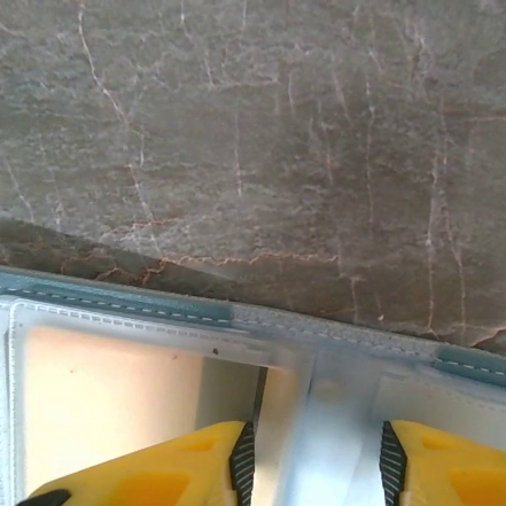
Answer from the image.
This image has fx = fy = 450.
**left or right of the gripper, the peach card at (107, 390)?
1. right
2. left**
2. left

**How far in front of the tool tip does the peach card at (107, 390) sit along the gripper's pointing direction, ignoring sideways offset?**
0.6 cm

